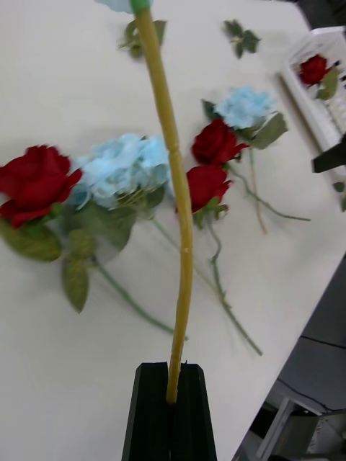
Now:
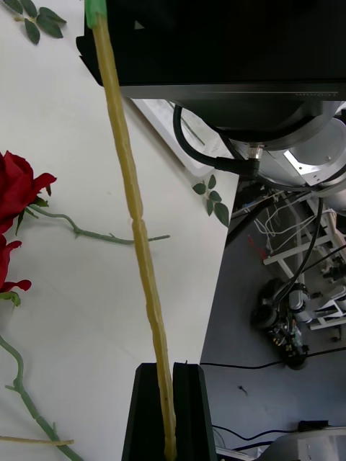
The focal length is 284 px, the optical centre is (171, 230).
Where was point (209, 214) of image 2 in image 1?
[342, 210]
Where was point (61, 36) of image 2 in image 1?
[254, 51]
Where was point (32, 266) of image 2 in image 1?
[223, 202]
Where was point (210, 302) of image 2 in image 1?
[329, 278]
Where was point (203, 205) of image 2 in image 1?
[338, 202]
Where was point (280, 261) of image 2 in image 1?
out of view
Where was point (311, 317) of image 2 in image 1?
out of view
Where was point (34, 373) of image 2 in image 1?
[217, 261]
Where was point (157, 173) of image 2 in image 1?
[306, 165]
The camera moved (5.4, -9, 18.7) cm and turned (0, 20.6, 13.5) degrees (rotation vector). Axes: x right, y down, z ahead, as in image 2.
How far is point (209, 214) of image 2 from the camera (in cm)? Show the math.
Match in image 1: (342, 210)
Lens distortion: small
With the camera's turn undone = (342, 210) rotated by (0, -20.6, -13.5) degrees = (216, 189)
Shift in y = 189 − 214 = -25 px
Pixels from centre = 189 − 230 = -41 px
Depth = (focal length × move down − pixels from centre × move ahead) / shift = (284 × (-9) − (-41) × 18.7) / (-25) = (-2556 − (-766.7)) / (-25) = -1789.3 / (-25) = 71.6 cm
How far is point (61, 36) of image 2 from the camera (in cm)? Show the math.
Match in image 1: (254, 51)
Lens distortion: too large to triangulate
Depth by eye ≈ 54.7 cm
